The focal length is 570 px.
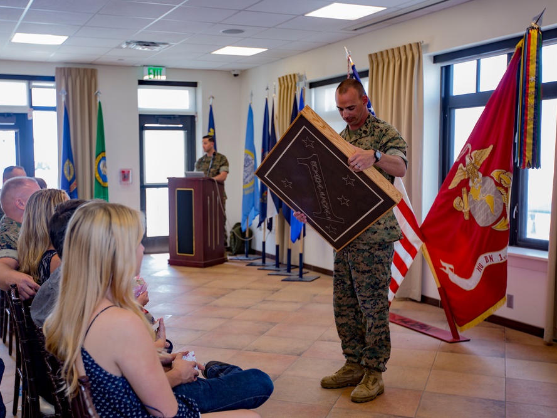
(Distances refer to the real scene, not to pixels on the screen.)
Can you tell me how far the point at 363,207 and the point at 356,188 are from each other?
0.35 ft

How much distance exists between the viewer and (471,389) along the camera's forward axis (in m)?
3.38

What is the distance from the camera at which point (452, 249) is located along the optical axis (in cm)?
436

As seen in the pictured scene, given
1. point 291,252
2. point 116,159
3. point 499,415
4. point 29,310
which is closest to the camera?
point 29,310

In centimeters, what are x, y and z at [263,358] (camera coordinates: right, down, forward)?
(-11, 105, 400)

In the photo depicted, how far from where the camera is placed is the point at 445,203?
442 cm

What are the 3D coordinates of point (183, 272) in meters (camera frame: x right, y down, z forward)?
(-1.21, 0.82, 7.28)

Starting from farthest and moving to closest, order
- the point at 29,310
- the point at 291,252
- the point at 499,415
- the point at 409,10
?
the point at 291,252, the point at 409,10, the point at 499,415, the point at 29,310

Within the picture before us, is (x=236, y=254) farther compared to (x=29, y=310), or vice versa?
(x=236, y=254)

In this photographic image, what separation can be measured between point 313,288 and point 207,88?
13.5 feet

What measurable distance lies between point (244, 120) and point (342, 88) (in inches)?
244

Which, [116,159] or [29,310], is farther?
[116,159]

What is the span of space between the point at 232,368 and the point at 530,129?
9.20 feet

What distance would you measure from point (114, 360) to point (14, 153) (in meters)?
7.64

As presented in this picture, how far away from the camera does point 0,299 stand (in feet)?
14.8

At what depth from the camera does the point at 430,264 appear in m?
4.50

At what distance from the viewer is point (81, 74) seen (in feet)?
26.8

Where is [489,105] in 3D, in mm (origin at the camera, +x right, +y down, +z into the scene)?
(1530, -751, 4138)

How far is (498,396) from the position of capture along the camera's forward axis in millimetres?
3273

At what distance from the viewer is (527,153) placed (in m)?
3.92

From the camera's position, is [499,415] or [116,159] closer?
[499,415]

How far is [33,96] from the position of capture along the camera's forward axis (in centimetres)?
829

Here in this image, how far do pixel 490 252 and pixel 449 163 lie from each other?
159 cm
